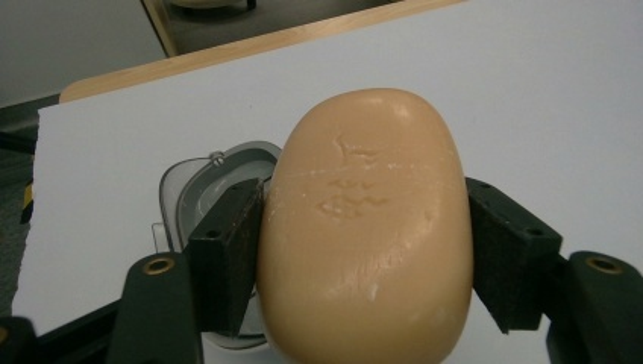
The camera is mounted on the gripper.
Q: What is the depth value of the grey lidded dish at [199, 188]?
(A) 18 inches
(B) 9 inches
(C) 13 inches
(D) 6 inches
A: B
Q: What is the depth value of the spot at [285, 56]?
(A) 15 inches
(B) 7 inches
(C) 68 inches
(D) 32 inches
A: A
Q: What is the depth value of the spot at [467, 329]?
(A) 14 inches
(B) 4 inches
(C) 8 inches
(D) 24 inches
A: C
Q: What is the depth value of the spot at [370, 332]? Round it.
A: 3 inches
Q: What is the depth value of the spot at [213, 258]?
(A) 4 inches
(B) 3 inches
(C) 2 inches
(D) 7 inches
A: B
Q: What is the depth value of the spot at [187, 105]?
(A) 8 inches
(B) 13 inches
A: B
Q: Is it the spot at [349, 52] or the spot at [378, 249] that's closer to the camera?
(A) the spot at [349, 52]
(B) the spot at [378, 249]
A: B
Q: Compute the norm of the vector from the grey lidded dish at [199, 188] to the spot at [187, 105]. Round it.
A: 6 inches
